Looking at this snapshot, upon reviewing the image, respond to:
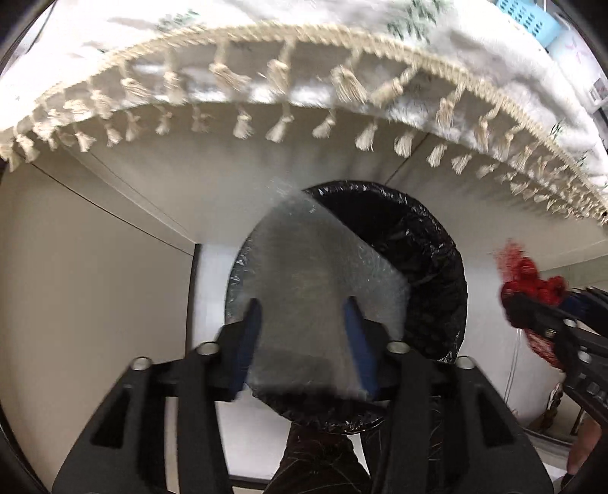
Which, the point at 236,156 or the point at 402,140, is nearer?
the point at 402,140

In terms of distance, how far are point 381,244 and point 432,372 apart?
295 millimetres

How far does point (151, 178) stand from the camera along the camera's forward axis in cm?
27.4

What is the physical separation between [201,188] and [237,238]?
1.099 ft

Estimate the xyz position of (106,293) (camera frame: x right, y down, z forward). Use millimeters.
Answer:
(-356, 79, 311)

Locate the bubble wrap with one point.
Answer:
[319, 288]

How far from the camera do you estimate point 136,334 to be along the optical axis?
1.344 ft

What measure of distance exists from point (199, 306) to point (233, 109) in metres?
0.77

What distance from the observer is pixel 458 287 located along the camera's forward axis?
0.791ft

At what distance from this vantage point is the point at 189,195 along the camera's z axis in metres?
0.34

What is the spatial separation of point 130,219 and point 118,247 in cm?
6.5

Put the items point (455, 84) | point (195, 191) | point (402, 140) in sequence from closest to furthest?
point (455, 84) → point (402, 140) → point (195, 191)

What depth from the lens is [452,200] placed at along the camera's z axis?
273mm

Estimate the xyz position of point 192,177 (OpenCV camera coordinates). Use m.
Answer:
(-0.146, -0.096, 0.278)

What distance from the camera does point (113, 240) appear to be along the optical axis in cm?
32.5

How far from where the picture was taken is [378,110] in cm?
11.8

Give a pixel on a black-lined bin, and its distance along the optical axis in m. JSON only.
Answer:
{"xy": [425, 243], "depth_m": 0.270}

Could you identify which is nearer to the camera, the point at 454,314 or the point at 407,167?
the point at 407,167

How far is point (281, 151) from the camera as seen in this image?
21.7cm
